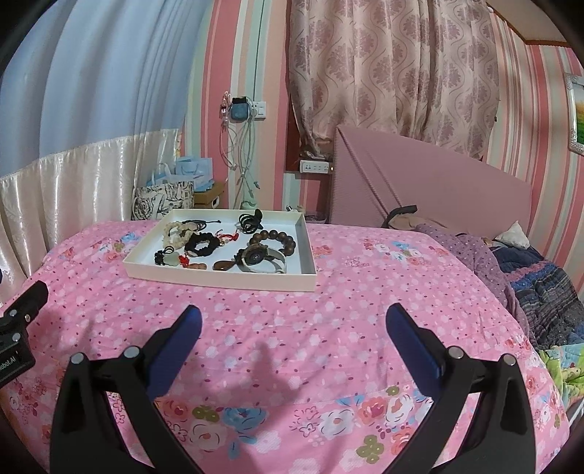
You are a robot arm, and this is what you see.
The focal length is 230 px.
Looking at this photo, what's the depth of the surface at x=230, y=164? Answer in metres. 1.080 metres.
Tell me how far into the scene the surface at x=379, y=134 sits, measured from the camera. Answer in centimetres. 98.2 centimetres.
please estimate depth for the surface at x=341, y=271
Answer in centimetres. 38.6 centimetres.
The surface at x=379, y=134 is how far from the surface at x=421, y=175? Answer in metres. 0.326 metres.
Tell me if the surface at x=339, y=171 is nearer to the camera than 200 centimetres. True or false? True.
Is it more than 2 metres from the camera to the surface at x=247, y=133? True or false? False.
